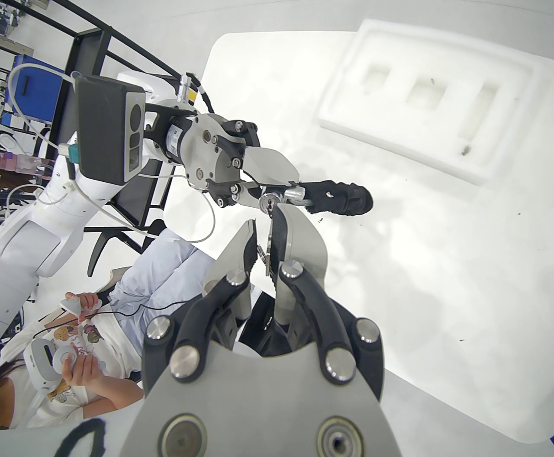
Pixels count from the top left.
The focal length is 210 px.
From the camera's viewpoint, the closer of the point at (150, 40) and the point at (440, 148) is the point at (440, 148).
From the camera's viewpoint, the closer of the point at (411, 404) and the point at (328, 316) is the point at (328, 316).
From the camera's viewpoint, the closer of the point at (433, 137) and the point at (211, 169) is the point at (211, 169).
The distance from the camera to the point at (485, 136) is 11.3 inches.
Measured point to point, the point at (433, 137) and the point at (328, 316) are 15.3 inches apart.
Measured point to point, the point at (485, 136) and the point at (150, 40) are 102.0 inches apart.
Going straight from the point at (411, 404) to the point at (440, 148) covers 44.9 inches.
